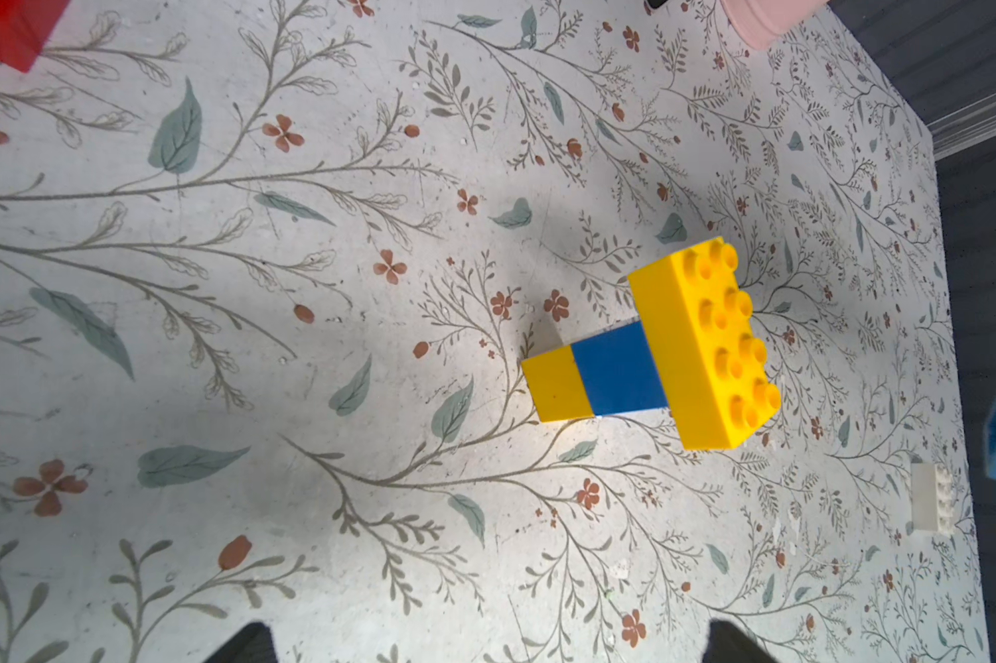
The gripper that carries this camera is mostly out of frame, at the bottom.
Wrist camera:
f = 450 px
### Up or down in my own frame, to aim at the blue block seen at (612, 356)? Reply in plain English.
It has to go up to point at the blue block seen at (612, 356).

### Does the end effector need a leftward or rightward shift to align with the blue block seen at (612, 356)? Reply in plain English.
For the blue block seen at (612, 356), it's right.

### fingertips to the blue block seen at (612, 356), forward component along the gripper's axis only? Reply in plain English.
3.9 in ahead.

